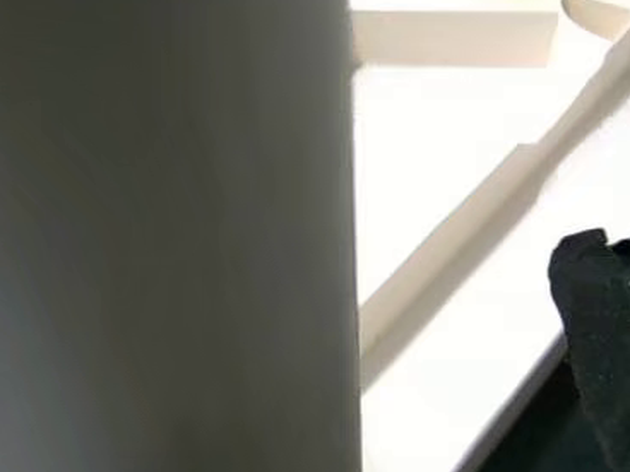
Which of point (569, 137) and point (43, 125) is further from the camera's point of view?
point (569, 137)

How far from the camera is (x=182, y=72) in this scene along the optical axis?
5.9 centimetres

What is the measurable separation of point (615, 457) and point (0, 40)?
81 mm

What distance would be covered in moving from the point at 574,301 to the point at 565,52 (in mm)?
239

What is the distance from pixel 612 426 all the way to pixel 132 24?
2.79 inches

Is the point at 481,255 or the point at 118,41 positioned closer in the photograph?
the point at 118,41

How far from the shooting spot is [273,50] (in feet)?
0.22

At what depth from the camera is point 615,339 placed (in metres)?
0.09

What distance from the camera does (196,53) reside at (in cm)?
6.0

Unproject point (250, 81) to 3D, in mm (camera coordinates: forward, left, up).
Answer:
(65, 6, 15)

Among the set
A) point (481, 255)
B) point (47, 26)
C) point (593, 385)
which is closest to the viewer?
point (47, 26)

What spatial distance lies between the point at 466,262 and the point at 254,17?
187mm

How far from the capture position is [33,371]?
0.07m

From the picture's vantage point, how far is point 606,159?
0.885 ft

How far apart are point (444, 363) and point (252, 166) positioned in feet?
0.54

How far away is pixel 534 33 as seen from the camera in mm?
302

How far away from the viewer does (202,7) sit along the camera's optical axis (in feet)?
0.19

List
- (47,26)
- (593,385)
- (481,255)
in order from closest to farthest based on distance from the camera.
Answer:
1. (47,26)
2. (593,385)
3. (481,255)

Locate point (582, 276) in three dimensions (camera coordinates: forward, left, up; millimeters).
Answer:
(98, -35, -5)

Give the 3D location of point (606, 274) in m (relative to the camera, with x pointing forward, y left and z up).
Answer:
(0.095, -0.037, -0.005)

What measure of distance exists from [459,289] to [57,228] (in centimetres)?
18.7

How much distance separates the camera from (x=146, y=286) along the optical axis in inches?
2.54
